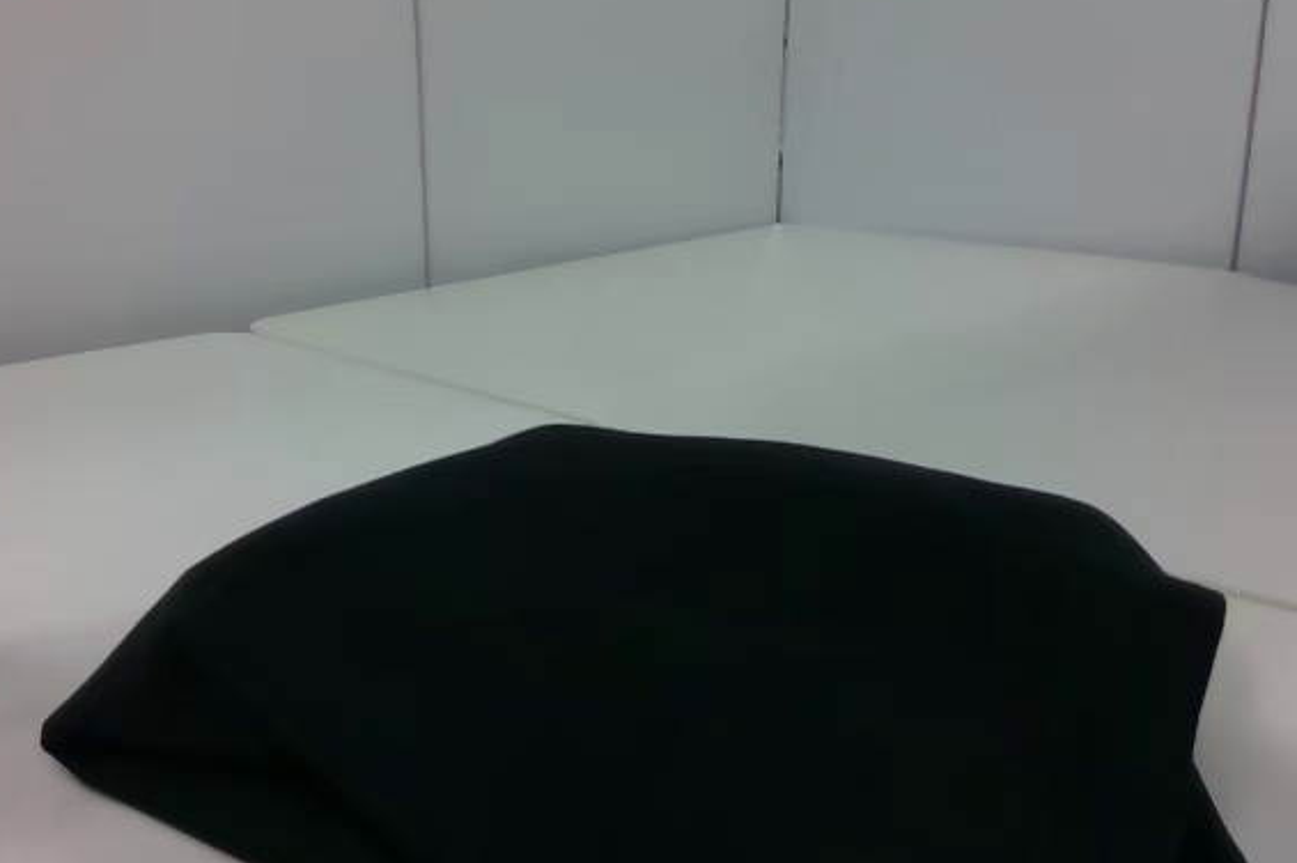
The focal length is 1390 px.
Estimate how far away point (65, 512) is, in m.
0.564
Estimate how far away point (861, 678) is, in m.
0.394
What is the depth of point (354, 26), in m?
0.985
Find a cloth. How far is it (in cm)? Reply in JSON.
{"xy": [554, 685], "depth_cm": 39.0}
